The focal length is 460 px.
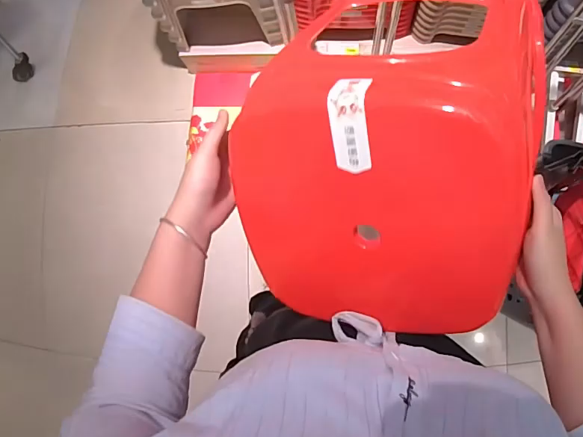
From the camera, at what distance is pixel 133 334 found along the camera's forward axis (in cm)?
39.2

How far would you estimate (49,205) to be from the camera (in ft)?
4.952

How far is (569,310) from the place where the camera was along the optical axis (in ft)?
1.185

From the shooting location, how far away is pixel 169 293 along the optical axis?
426mm

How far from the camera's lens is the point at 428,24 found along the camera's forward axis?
119.5cm

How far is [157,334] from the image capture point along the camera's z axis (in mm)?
401

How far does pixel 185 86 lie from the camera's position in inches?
58.98

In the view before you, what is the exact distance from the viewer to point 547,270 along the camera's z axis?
1.205 feet

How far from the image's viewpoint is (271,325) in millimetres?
577
